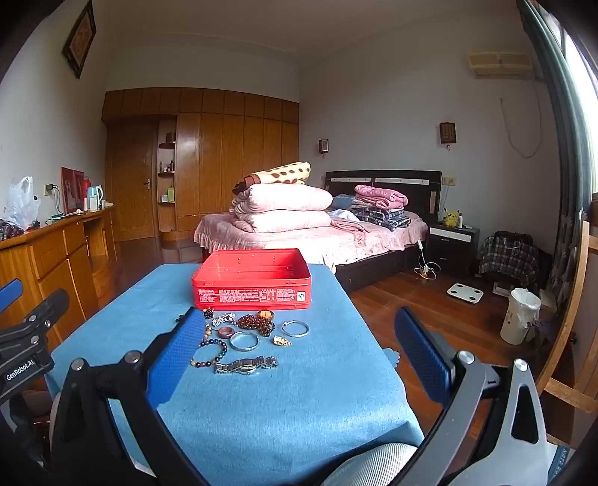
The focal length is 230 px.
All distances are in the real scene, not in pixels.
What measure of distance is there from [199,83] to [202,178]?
171.1cm

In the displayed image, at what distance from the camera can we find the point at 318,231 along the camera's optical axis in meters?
1.592

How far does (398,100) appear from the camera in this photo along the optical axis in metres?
2.367

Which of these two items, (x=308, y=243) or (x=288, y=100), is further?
(x=288, y=100)

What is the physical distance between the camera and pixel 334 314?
0.445 metres

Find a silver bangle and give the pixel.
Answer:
(244, 341)

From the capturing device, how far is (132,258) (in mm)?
2439

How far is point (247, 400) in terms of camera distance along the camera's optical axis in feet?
0.758

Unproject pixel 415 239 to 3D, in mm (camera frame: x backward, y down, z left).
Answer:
(-2063, -63, -1130)

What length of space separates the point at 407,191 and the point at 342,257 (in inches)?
61.89

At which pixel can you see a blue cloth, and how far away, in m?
[261, 404], 0.227 m

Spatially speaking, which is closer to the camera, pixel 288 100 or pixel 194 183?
pixel 194 183

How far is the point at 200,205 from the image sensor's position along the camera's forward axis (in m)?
3.427

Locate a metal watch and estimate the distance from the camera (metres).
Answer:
(246, 365), 0.285 metres

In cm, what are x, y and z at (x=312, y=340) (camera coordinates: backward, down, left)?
(-35.9, 15.8, -2.0)

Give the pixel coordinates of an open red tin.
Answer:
(252, 280)

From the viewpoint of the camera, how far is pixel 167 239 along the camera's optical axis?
129.19 inches

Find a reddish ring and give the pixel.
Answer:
(226, 332)

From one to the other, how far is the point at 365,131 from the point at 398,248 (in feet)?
6.325

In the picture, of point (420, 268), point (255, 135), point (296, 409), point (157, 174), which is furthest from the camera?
point (255, 135)

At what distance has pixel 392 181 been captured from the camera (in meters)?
2.648

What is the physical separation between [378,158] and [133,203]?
400.5cm
